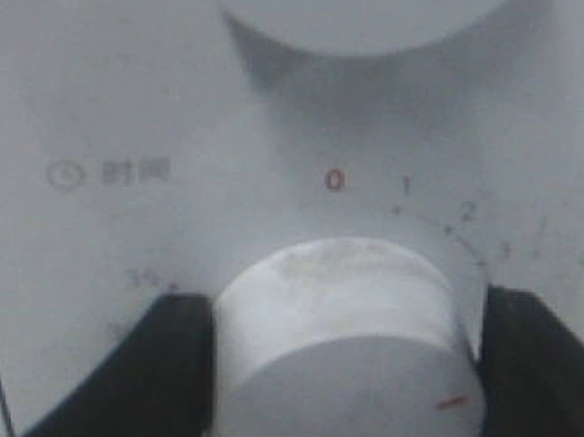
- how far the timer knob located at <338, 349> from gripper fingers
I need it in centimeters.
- 1.2 centimeters
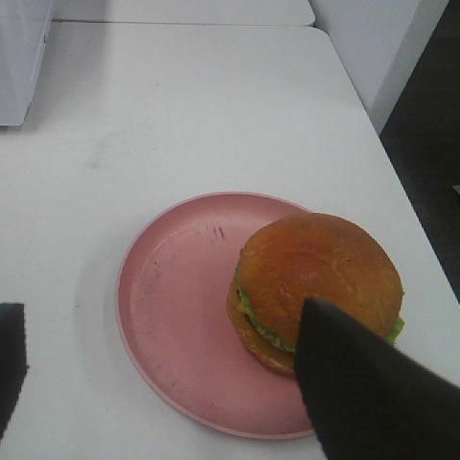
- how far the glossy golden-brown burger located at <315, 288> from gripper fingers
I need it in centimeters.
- 20.5 centimeters
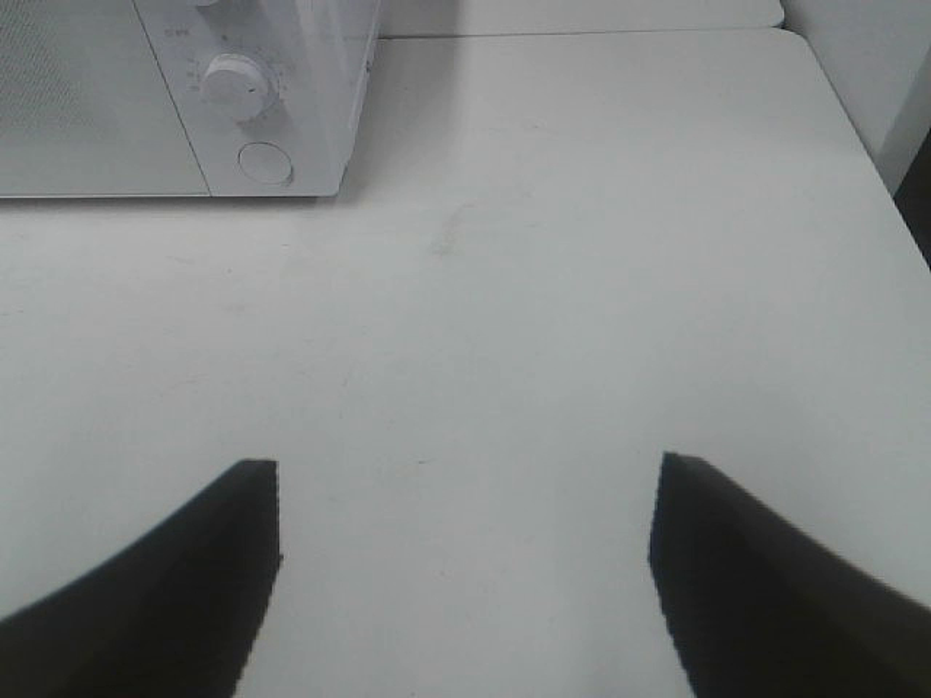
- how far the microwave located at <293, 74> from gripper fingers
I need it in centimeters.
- 39.0 centimeters
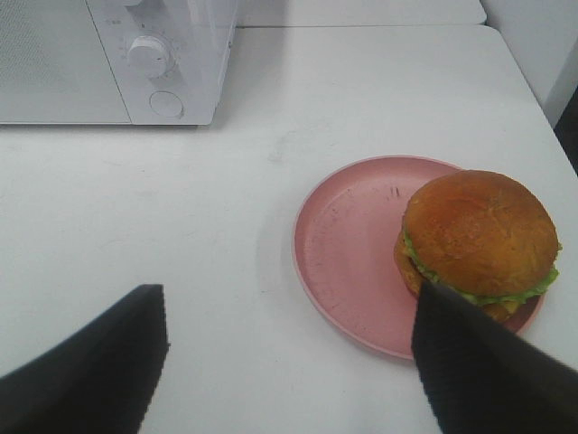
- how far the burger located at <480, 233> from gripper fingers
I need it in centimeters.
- 23.3 centimeters
